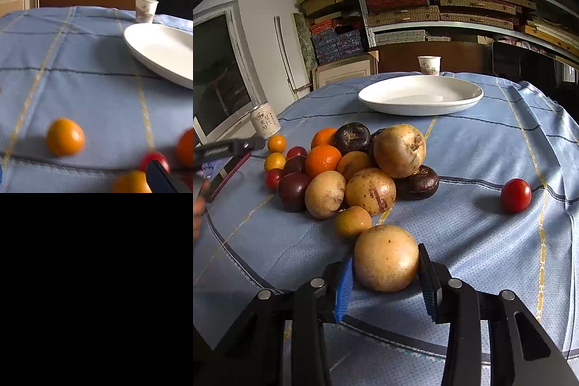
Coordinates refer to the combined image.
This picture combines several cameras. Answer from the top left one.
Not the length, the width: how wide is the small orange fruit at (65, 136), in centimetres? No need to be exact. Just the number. 4
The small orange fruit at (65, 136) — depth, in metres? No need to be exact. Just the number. 0.17
